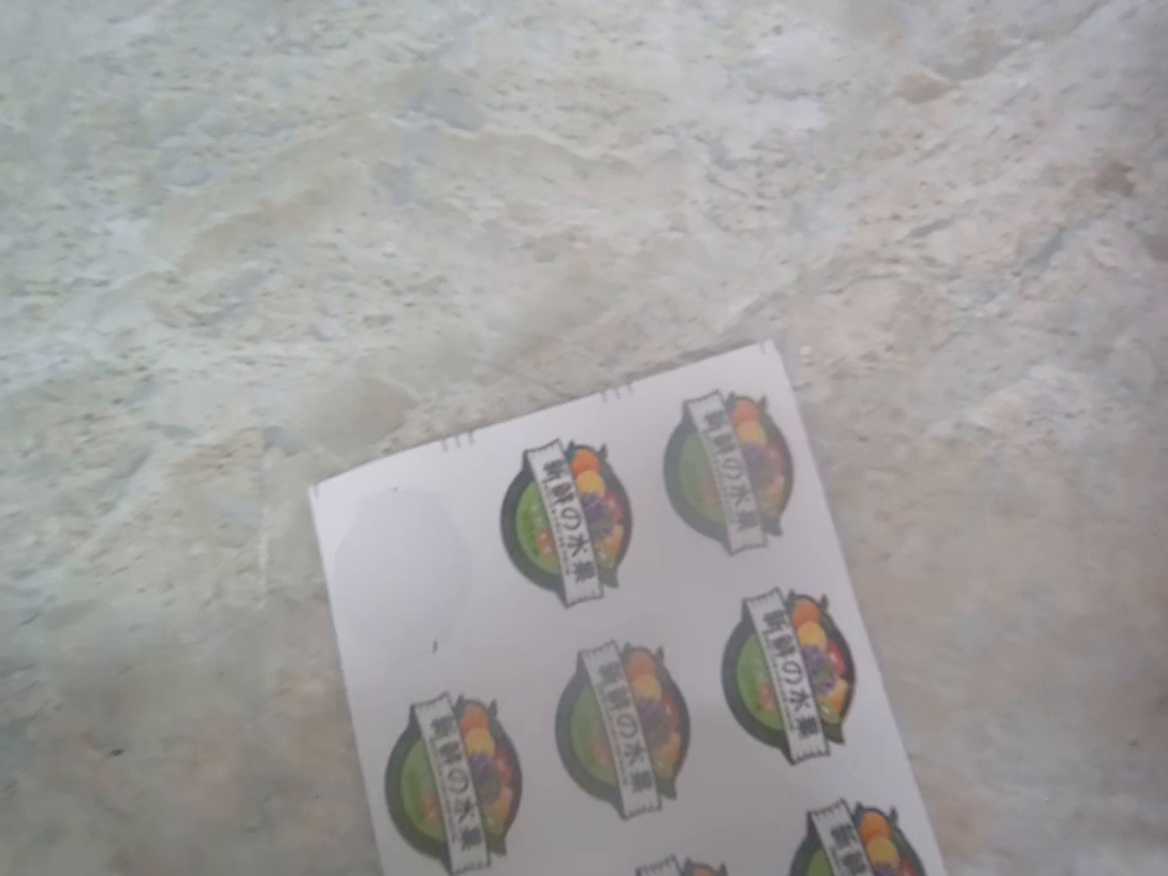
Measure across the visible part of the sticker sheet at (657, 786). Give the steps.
True size ≈ 7.3 cm
Edge pixels: (380, 845), (898, 735)
Size in pixels = sqrt((898 - 380)^2 + (845 - 735)^2) = 530 px
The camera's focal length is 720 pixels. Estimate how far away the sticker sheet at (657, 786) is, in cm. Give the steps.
Distance = focal length * true size / size in pixels = 720 * 7.3 / 530 = 9.9 cm
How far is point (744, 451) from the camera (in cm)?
11.0
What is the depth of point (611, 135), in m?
0.122
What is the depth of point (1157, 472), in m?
0.108
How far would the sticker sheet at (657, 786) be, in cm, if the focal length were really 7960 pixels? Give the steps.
Distance = focal length * true size / size in pixels = 7960 * 7.3 / 530 = 109.6 cm
